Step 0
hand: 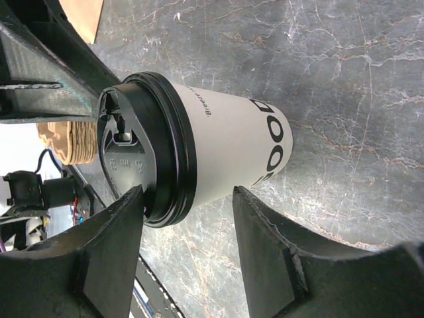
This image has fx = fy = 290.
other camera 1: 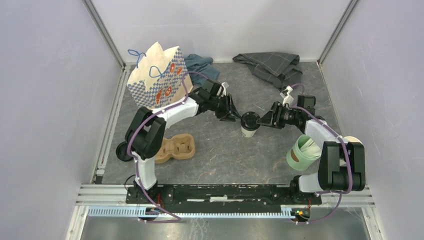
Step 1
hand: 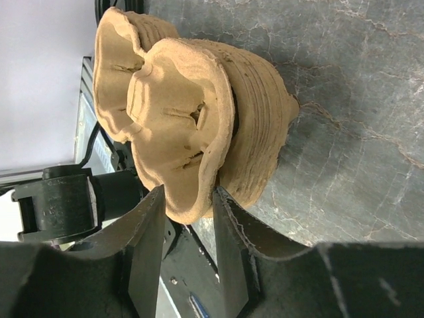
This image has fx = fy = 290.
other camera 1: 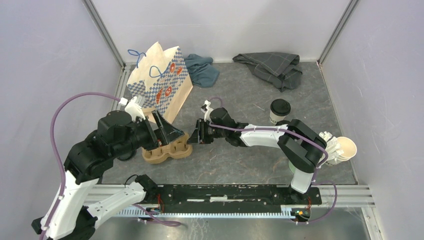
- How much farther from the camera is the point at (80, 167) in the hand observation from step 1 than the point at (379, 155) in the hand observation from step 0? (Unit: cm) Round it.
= 16
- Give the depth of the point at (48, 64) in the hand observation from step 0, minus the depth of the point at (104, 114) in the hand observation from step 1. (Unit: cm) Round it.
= -11
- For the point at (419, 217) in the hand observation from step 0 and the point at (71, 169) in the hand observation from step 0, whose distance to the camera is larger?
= point at (71, 169) in the hand observation from step 0
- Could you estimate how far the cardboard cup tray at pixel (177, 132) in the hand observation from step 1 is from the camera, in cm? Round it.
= 22
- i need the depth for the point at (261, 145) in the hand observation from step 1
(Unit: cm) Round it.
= 16
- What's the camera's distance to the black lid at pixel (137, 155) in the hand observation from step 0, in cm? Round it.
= 14
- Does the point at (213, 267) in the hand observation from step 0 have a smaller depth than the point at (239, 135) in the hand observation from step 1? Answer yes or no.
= No
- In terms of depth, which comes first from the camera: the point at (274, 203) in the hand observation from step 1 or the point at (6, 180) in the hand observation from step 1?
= point at (274, 203) in the hand observation from step 1
